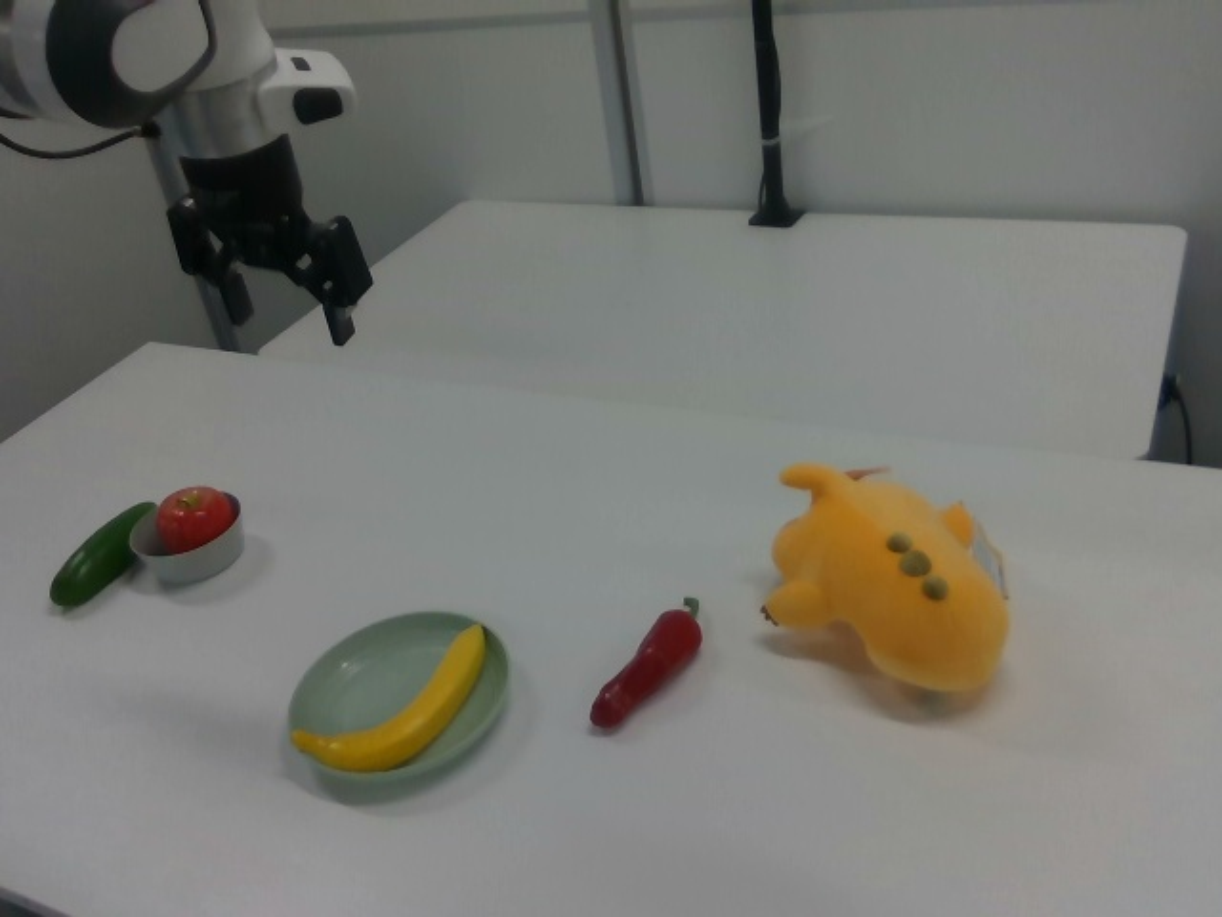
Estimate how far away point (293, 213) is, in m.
0.819
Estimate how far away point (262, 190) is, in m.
0.791
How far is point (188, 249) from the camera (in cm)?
87.3
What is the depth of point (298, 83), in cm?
76.2
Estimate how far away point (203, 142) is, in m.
0.753
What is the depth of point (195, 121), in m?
0.743
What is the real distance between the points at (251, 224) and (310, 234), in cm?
4.2
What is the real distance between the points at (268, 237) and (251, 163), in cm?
6.8
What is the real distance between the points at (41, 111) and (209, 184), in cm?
13.3
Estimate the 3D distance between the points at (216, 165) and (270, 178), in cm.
3.5
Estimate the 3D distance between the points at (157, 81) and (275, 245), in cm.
18.5
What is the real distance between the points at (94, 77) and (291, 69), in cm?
16.3
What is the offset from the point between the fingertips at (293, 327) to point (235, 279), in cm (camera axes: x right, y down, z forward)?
-4.2, -3.6, -0.9
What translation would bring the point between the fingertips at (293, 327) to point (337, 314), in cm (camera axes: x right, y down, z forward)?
4.4, -0.6, -3.9
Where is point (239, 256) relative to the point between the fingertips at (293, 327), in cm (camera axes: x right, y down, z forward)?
-2.6, -4.7, -5.0
